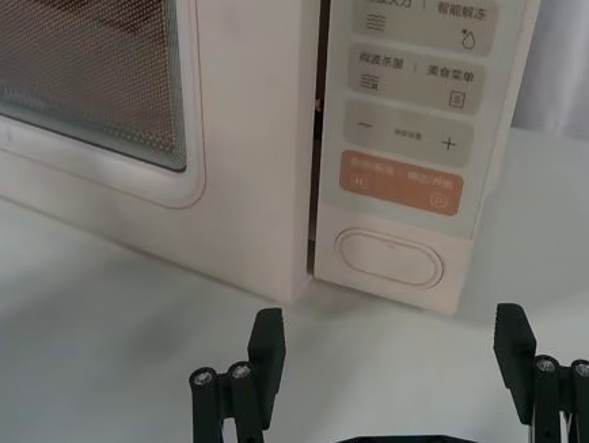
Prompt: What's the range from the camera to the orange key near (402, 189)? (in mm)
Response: Estimated at 253 millimetres.

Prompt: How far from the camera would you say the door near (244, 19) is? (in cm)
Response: Depth: 23.1 centimetres.

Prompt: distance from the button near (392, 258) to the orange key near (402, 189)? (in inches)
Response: Straight line: 1.7 inches.

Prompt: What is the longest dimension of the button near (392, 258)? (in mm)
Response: 58 millimetres end to end.

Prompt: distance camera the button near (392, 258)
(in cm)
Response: Close to 27.3 centimetres.

